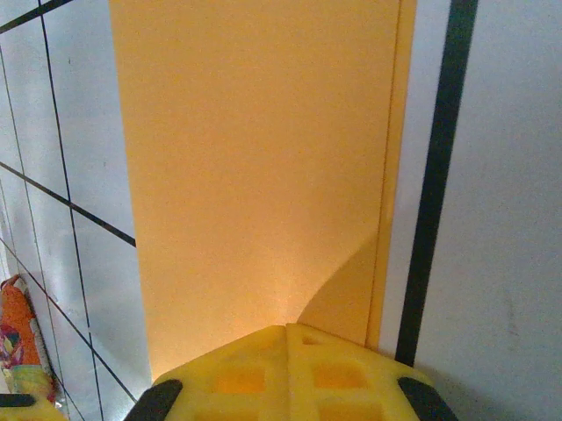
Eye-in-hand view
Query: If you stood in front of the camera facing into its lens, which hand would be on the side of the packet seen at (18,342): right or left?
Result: right
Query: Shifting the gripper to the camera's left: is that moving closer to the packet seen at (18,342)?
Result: yes
